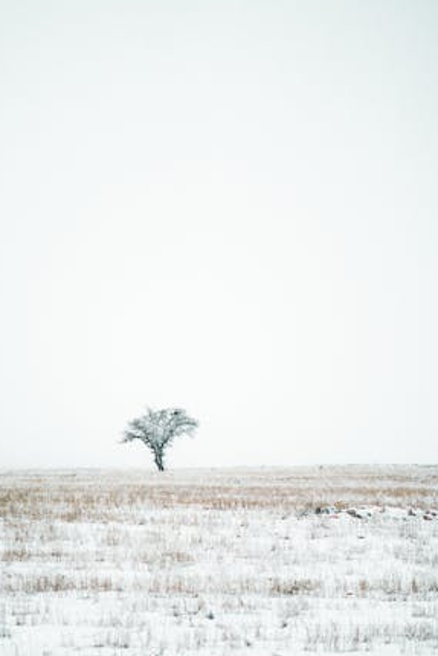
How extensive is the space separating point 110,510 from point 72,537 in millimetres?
8301

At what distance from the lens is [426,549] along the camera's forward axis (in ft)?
56.0

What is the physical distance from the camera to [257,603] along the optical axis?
428 inches

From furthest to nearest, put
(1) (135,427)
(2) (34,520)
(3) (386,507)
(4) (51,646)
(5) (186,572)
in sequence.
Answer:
(1) (135,427) → (3) (386,507) → (2) (34,520) → (5) (186,572) → (4) (51,646)

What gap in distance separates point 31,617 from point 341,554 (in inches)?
378

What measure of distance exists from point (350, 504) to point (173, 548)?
1606cm

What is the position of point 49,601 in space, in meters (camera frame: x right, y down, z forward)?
(-3.20, 5.27, 10.60)

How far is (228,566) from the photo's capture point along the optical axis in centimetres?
1431

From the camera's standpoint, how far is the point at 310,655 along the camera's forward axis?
7.93 metres

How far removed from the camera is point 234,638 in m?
8.58

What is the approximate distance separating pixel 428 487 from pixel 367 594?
33753 millimetres

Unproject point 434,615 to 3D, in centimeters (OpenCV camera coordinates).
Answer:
(378, 517, 1043)

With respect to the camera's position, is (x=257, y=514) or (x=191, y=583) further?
(x=257, y=514)

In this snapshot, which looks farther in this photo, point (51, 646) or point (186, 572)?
point (186, 572)

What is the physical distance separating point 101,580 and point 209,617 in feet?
11.2

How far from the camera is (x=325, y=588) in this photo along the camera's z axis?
40.2 ft

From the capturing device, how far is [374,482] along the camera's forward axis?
1960 inches

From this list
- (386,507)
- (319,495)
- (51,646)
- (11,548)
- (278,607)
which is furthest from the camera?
(319,495)

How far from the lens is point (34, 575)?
499 inches

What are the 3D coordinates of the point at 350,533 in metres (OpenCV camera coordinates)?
(4.47, 7.22, 20.34)

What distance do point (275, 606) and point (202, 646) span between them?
109 inches

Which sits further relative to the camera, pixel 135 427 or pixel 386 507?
pixel 135 427

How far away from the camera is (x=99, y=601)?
10.7 meters
